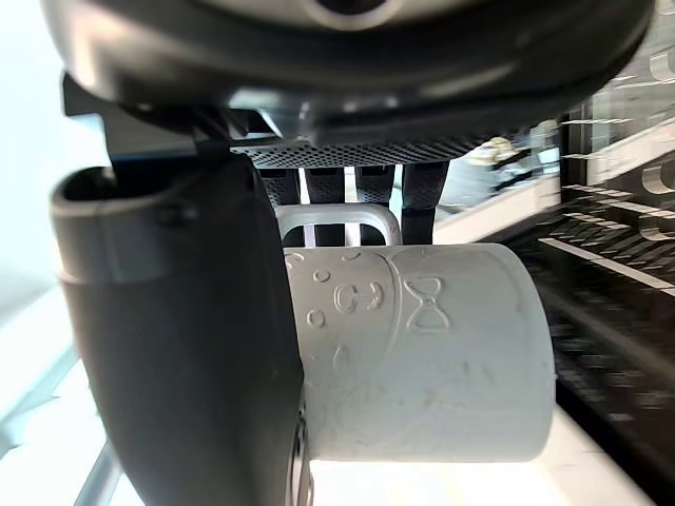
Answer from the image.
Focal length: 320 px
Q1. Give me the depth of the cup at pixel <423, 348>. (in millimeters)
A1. 78 mm

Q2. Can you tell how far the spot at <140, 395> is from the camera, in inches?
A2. 1.8 in

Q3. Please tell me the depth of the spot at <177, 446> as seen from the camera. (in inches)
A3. 1.9 in

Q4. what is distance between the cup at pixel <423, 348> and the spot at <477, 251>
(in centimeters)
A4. 3.6 cm

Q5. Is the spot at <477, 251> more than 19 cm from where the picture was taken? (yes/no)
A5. no

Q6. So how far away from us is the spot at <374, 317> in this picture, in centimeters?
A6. 8.2 cm

